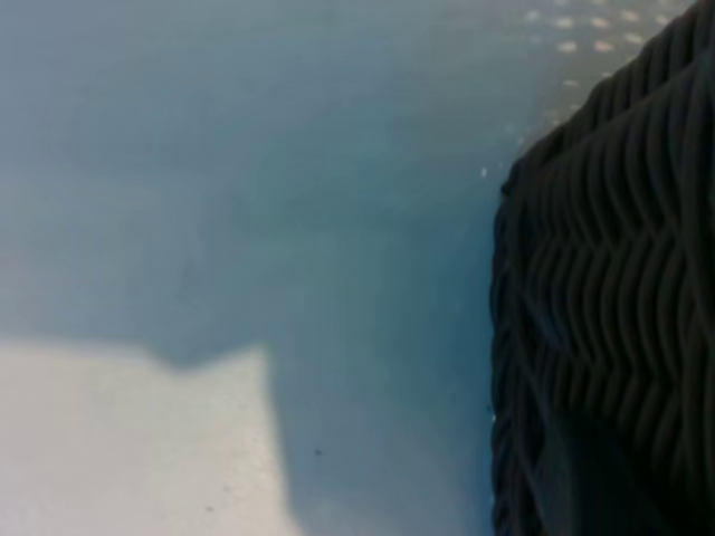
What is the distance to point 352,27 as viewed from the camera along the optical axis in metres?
0.15

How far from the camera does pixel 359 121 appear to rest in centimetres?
15.0

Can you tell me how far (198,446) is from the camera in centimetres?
14.6

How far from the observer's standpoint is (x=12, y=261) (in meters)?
0.14
